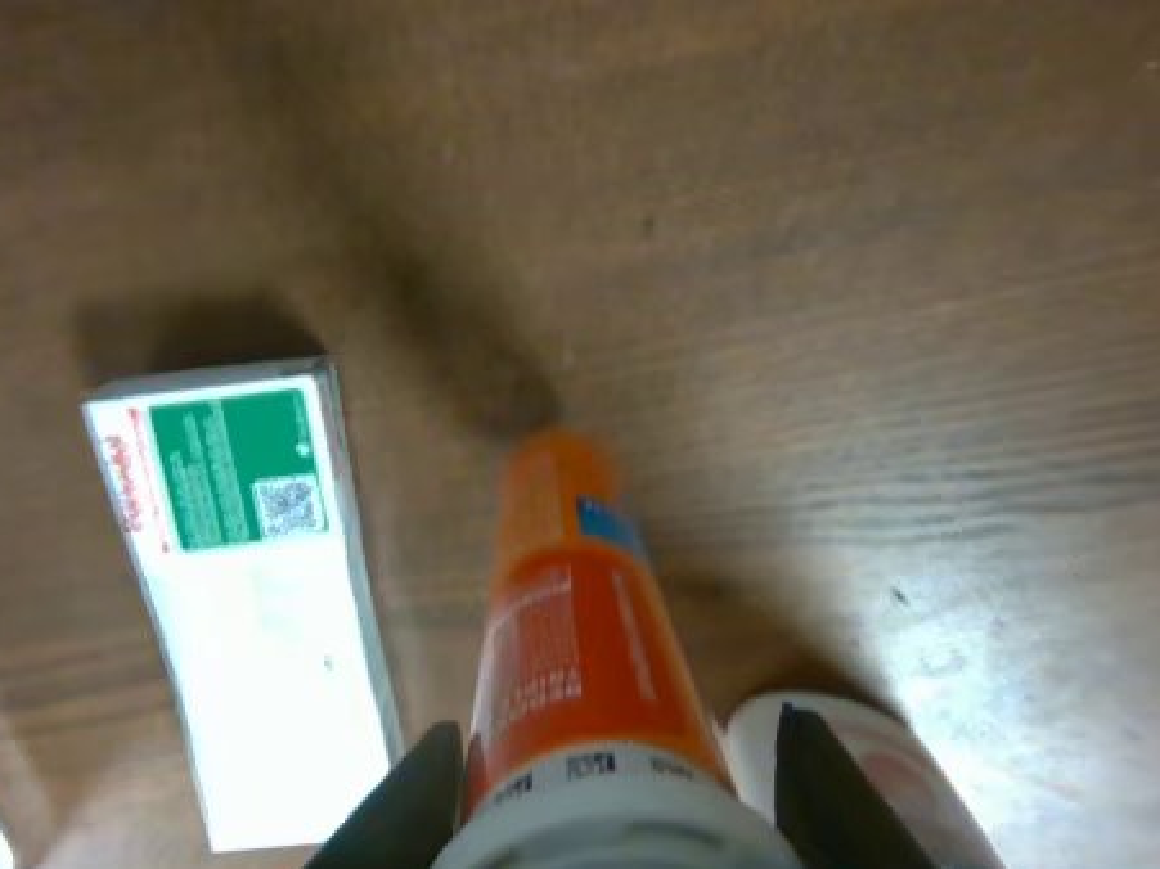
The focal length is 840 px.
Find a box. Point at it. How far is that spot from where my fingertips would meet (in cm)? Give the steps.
Where the fingertips would meet: pixel (582, 766), depth ≈ 9.5 cm
Box: pixel (217, 438), depth ≈ 18.2 cm
Ahead = object depth − fingertip depth = 18.2 − 9.5 = 8.7 cm
Right of the fingertips ≈ -8.0 cm
Down from the fingertips ≈ -4.0 cm
Distance = √(ahead² + right² + down²) = √(8.7² + (-8.0)² + (-4.0)²) = 12.5 cm
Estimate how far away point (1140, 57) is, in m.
0.189
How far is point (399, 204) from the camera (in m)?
0.196
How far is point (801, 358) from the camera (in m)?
0.209
